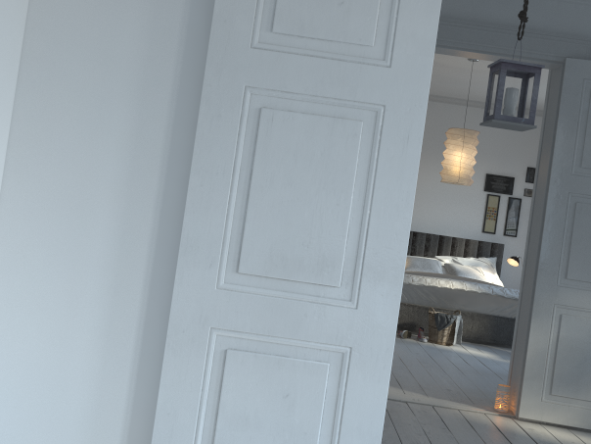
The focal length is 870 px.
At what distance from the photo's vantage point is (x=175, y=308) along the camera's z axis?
256 centimetres

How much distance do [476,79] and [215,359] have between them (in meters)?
7.62

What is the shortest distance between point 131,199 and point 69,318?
403 mm

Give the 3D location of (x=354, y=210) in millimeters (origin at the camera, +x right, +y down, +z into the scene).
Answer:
(175, -35, 2566)

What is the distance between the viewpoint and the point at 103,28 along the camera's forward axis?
262 centimetres

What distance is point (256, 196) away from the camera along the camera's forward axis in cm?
256

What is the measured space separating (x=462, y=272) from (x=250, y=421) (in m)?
8.15

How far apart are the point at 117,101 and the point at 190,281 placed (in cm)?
59

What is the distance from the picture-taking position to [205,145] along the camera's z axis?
2.55m

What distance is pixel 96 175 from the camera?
2.63 m

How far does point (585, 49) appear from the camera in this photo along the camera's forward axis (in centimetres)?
561

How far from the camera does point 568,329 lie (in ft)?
18.3

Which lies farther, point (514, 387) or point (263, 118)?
point (514, 387)

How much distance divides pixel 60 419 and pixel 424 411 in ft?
10.8

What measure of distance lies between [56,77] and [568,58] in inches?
154

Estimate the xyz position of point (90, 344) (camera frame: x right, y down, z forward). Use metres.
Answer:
(-0.62, 0.37, 2.64)

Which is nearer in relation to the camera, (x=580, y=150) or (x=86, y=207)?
(x=86, y=207)

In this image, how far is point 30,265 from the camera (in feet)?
8.63

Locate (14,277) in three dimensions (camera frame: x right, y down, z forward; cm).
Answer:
(-85, 17, 263)

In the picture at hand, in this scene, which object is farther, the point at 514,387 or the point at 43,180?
the point at 514,387

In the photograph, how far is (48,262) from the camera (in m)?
2.63
